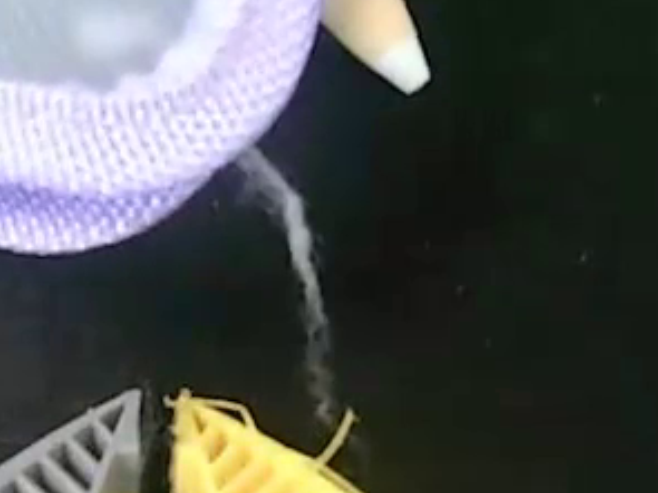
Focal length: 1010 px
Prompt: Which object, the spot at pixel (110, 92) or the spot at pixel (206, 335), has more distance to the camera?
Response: The spot at pixel (206, 335)

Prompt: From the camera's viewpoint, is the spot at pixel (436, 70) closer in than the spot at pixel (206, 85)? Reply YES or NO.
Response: NO

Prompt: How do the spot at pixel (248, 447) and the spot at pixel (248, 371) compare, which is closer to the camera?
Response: The spot at pixel (248, 447)

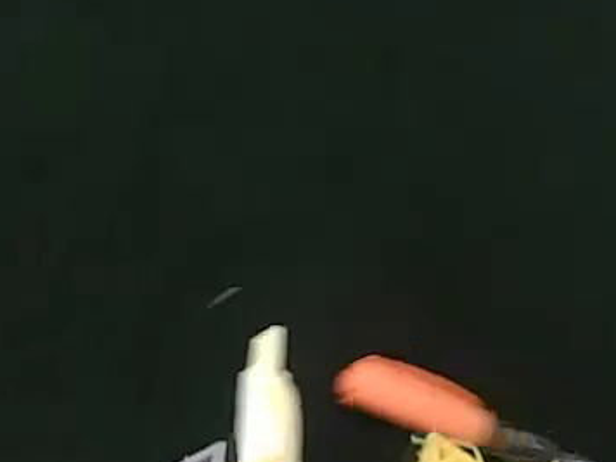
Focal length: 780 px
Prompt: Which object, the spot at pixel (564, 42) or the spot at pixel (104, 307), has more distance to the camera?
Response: The spot at pixel (564, 42)

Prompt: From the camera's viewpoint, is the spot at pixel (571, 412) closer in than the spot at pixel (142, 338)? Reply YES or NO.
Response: NO

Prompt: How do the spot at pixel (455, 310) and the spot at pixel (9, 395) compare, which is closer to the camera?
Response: The spot at pixel (9, 395)

